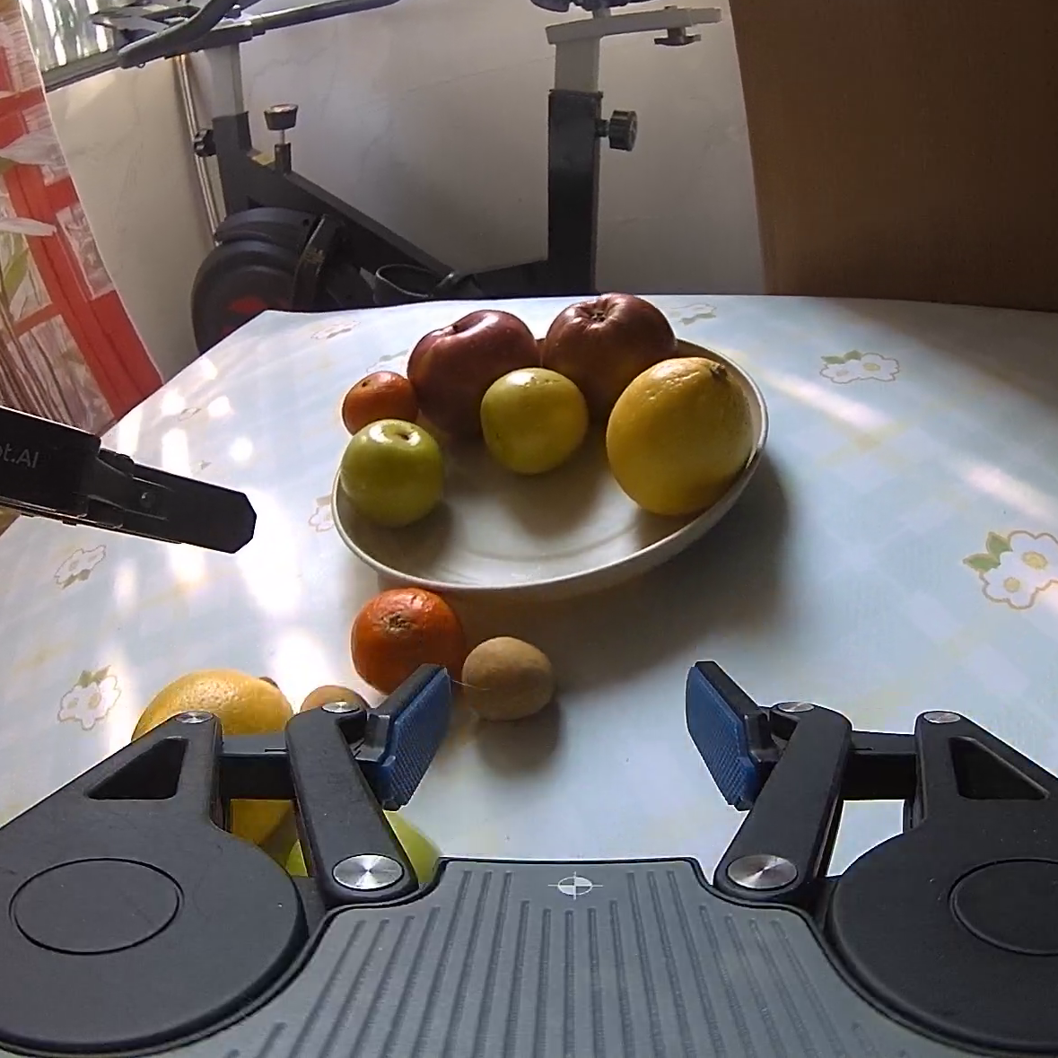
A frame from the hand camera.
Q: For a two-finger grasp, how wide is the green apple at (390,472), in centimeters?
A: 4.5 cm
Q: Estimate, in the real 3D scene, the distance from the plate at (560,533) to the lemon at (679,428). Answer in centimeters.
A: 7.2 cm
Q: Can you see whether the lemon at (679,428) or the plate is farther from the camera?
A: The plate
